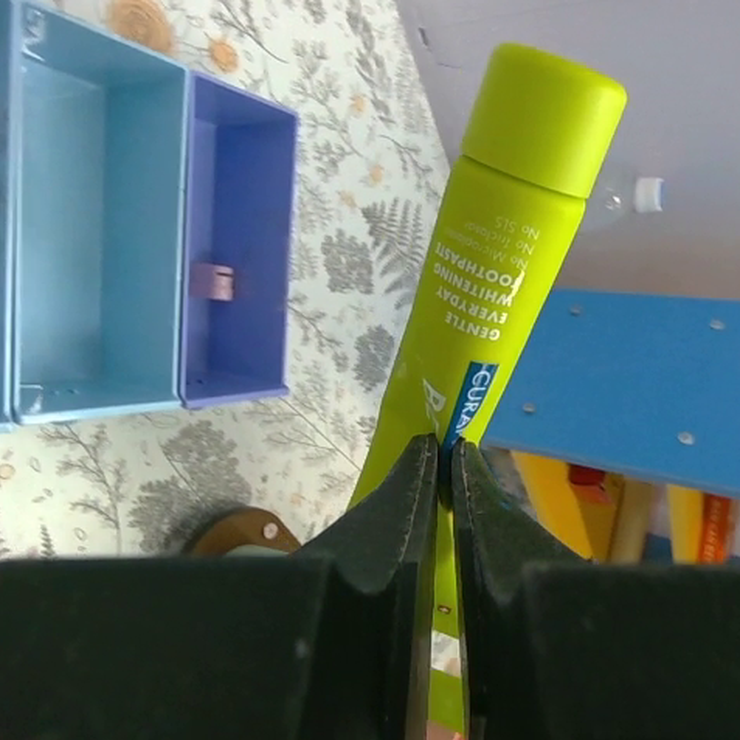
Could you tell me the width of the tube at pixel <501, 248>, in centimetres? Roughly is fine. about 3 centimetres
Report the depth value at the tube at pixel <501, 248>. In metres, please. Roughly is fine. about 0.12 metres
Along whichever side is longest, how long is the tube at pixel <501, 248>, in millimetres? about 80 millimetres
